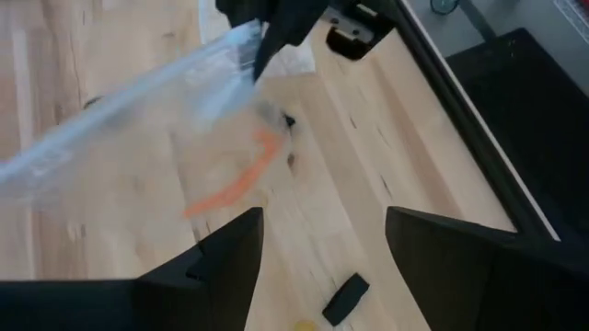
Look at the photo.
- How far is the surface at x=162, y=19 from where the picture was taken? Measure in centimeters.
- The surface at x=162, y=19 sits about 44.8 centimeters away.
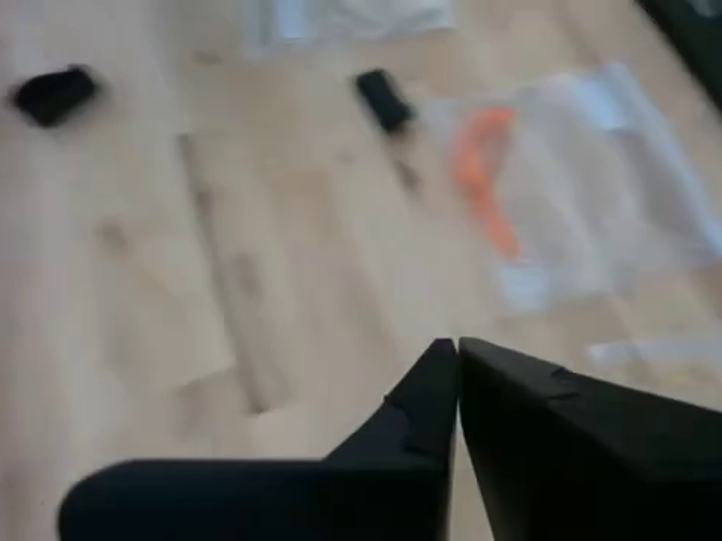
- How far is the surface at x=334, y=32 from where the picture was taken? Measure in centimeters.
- The surface at x=334, y=32 sits about 36.6 centimeters away.
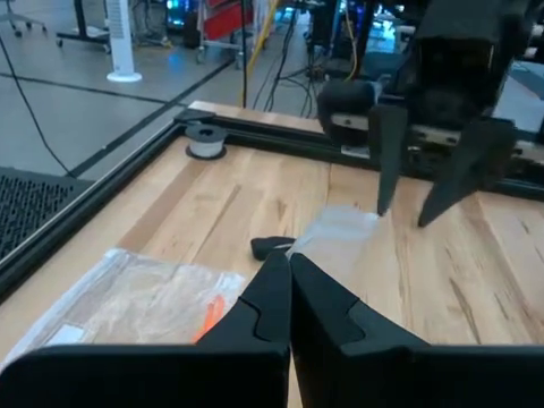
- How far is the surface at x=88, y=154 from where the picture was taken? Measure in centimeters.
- The surface at x=88, y=154 sits about 211.2 centimeters away.
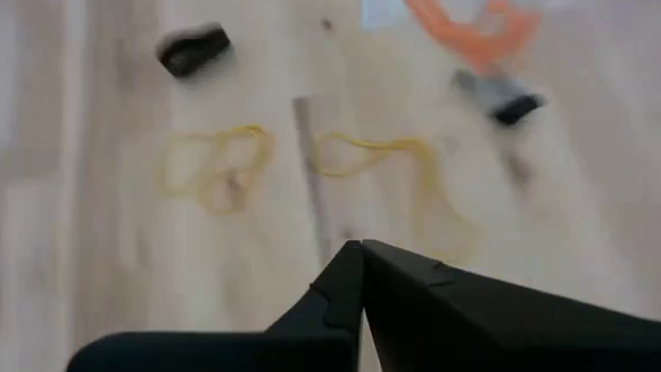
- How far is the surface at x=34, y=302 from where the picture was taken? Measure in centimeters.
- The surface at x=34, y=302 sits about 24.4 centimeters away.
